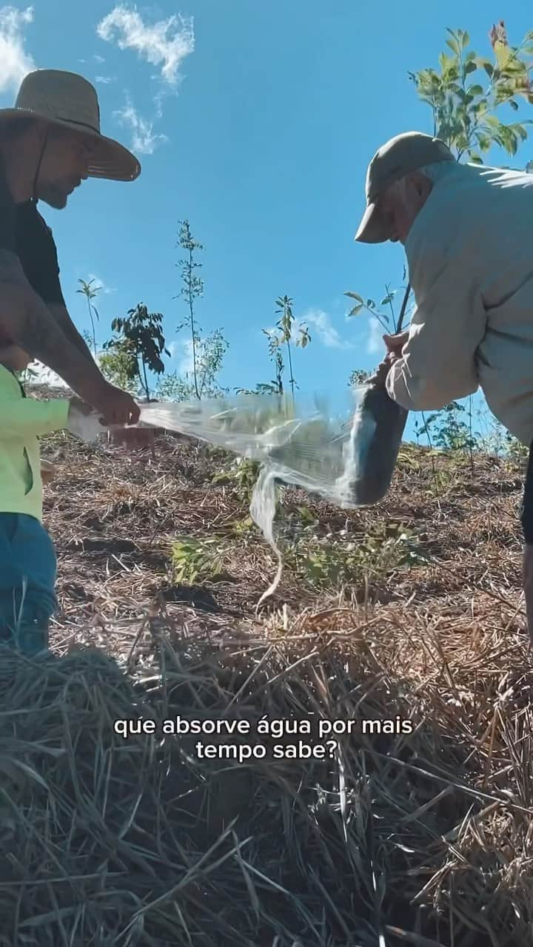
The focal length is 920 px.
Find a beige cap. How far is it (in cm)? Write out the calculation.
Position in the image: (393, 172)
Opposite edges: (354, 237), (422, 134)
Size in the image = √((422 - 354)² + (237 - 134)²) = 123 px
Real size ≈ 28.0 cm
Depth = focal length · real size / size in the image = 920 · 28.0 / 123 = 209.4 cm
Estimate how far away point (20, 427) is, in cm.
202.2
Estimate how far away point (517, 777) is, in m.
1.761
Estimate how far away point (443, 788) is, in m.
1.772
